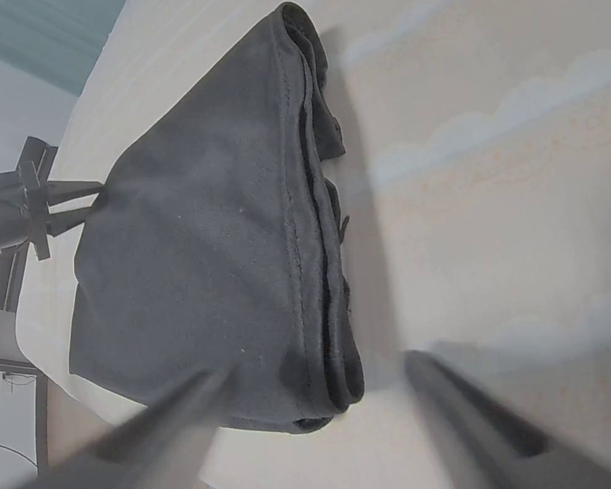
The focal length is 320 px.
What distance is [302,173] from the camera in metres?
0.14

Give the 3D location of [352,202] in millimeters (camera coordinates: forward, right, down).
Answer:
(135, 20, -17)

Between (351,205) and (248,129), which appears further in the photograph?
(248,129)

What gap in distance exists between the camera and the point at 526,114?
0.306 ft

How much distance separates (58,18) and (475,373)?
2.41 meters

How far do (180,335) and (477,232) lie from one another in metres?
0.17

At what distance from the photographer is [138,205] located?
0.25 m

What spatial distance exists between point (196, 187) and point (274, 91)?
0.08 meters

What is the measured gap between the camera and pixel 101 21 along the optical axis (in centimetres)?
142.7

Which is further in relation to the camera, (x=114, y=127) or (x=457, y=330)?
(x=114, y=127)

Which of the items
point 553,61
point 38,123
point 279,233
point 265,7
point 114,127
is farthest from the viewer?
point 38,123

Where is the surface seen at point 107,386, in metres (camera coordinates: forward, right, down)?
(0.247, -0.170, 0.128)

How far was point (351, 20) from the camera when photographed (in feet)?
0.52

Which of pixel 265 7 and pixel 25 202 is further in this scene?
pixel 25 202

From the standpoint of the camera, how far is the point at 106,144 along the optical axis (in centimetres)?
42.6

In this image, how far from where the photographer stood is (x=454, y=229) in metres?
0.10

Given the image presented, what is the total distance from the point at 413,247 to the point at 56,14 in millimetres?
2363

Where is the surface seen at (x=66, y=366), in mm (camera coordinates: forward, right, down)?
(348, -301, 164)

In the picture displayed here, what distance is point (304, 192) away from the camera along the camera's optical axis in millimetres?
135

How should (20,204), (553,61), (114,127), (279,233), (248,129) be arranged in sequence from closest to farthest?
(553,61)
(279,233)
(248,129)
(20,204)
(114,127)

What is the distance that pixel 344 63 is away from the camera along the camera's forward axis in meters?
0.15

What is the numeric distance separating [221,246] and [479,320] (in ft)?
0.42

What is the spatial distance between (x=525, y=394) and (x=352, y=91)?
14.5cm
